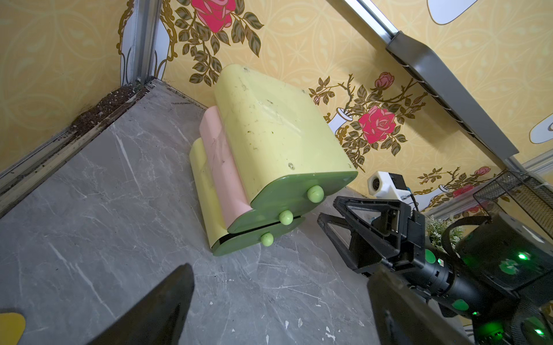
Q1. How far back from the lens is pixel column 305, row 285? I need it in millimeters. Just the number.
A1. 402

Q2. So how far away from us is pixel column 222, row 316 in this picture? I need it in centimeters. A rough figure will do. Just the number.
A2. 30

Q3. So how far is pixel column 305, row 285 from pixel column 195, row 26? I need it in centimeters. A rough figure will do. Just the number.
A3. 61

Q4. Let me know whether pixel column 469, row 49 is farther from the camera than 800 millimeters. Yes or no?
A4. no

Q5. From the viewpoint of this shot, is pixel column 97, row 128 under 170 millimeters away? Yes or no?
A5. no

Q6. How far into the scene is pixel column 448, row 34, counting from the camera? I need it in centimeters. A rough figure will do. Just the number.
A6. 45

